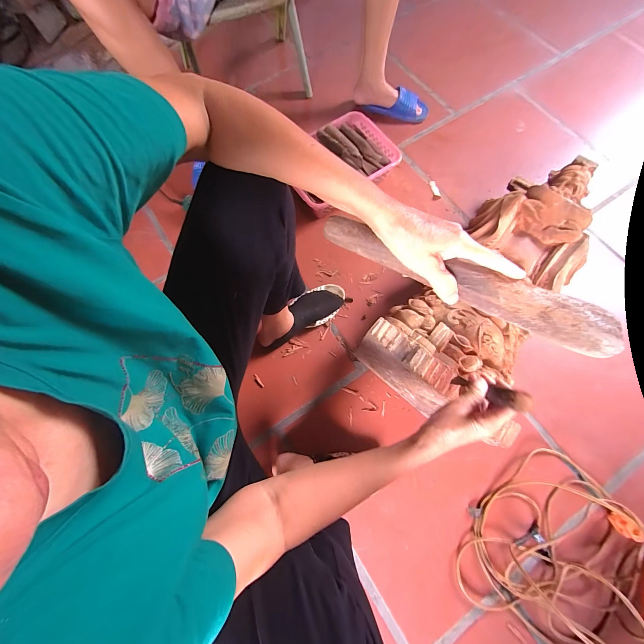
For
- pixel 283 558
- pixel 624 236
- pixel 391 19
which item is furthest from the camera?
pixel 624 236

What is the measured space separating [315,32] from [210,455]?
1719mm

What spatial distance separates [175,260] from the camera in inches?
15.39

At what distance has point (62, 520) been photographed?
0.549 ft

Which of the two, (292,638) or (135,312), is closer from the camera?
(135,312)

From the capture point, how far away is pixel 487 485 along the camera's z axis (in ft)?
1.979

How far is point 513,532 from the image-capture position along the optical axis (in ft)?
1.901

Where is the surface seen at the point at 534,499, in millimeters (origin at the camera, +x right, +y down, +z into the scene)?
(451, 377, 586)

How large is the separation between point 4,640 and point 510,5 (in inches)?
84.16

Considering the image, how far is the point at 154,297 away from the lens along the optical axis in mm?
239

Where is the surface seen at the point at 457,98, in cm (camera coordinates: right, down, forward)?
(54.4, -89.7, 110.9)

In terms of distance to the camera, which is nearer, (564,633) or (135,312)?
(135,312)

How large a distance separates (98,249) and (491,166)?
3.506 ft

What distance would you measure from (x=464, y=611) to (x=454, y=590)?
0.040 m

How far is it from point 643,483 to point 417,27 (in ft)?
5.256

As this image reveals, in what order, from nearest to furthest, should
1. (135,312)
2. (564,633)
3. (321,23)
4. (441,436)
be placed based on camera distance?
(135,312) → (441,436) → (564,633) → (321,23)

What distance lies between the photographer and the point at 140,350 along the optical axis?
0.822 feet

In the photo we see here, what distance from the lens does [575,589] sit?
0.548 meters

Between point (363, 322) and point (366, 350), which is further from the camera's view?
point (363, 322)

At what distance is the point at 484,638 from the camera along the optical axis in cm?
53.4

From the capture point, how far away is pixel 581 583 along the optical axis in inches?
21.54

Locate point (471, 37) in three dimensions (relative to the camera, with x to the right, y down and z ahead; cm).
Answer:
(55.2, -105.3, 102.3)

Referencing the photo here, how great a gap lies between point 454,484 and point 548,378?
0.353 m
